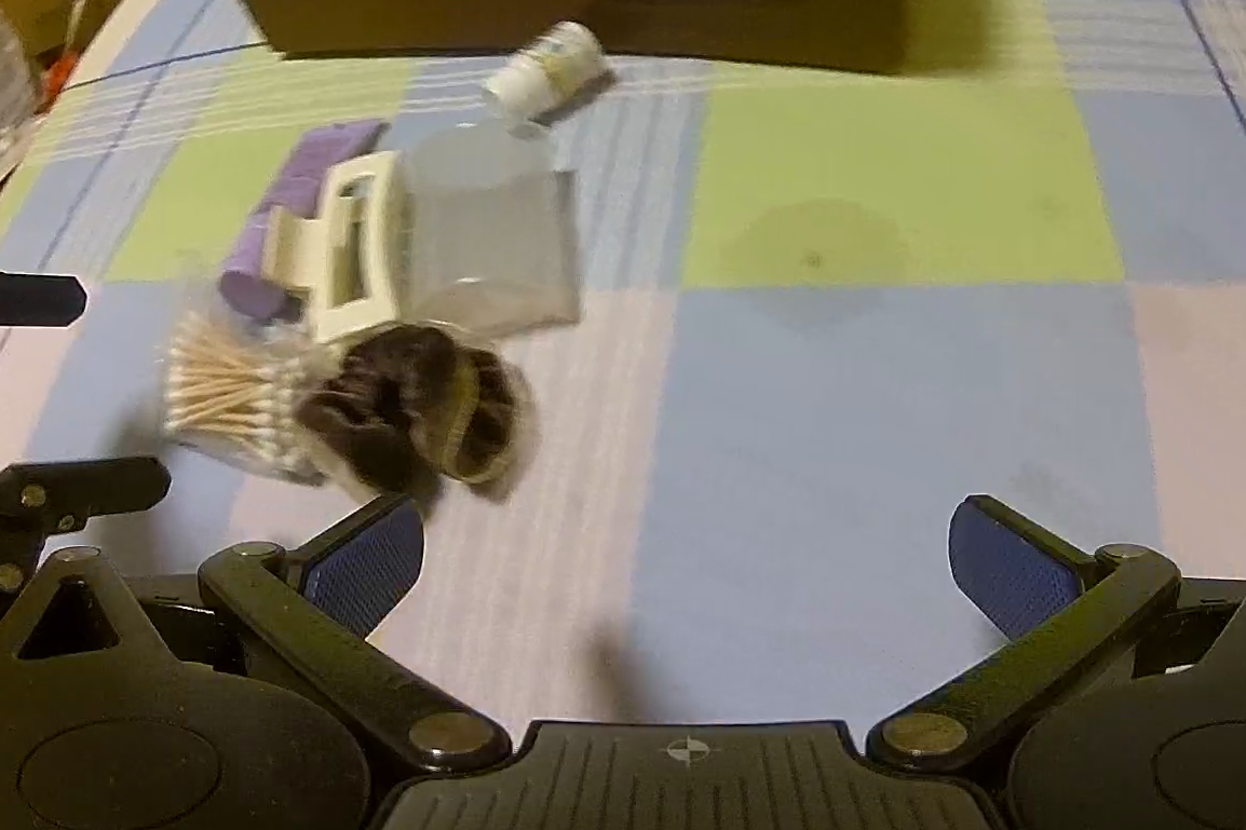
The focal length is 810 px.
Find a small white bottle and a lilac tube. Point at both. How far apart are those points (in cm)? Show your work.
Small white bottle: pixel (566, 59), depth ≈ 31.0 cm
Lilac tube: pixel (308, 162), depth ≈ 31.5 cm
Difference in the image plane ≈ 12.0 cm
Depth difference = 31.5 - 31.0 = 0.5 cm
Straight-line distance = sqrt(difference in the image plane^2 + depth difference^2) = sqrt(12.0^2 + 0.5^2) = 12.0 cm
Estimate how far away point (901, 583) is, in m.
0.197
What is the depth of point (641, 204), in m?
0.288
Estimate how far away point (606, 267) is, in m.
0.274
